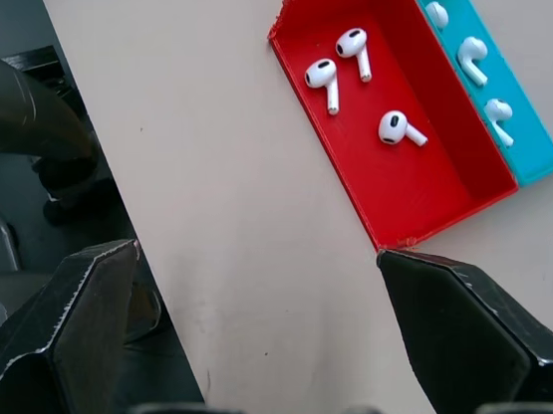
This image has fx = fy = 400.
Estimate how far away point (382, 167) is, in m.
0.23
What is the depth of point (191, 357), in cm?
19.5
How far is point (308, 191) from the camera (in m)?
0.22
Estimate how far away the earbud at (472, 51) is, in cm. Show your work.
Actual size ≈ 2.7 cm
Endpoints: (471, 79), (473, 37)
Size in the image = √((473 - 471)² + (79 - 37)²) = 42 px
Distance from the camera = focal length × actual size / size in the image = 400 × 2.7 / 42 = 25.7 cm
